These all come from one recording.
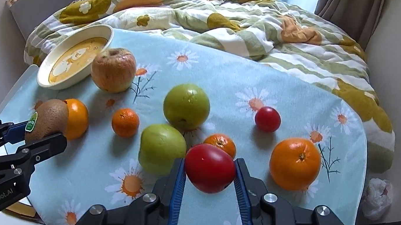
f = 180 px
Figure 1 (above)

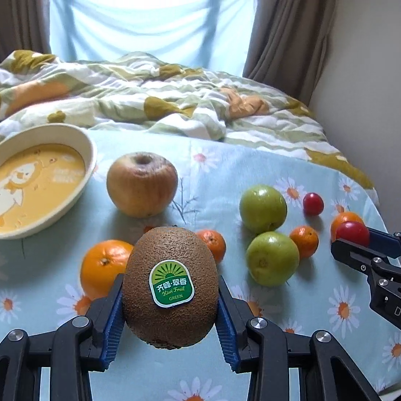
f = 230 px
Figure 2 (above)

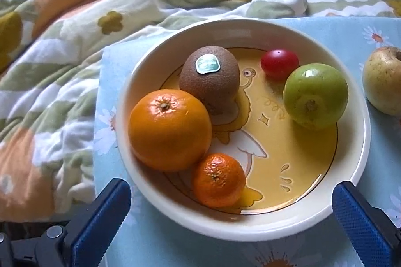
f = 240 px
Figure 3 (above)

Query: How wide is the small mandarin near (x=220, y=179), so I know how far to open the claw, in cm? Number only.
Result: 3.4
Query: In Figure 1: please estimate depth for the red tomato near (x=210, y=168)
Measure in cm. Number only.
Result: 10.5
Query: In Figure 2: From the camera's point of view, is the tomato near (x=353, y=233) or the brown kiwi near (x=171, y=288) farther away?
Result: tomato
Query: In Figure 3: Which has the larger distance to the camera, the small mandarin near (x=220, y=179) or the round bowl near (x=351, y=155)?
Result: round bowl
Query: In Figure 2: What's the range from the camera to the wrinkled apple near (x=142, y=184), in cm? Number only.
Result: 19.8
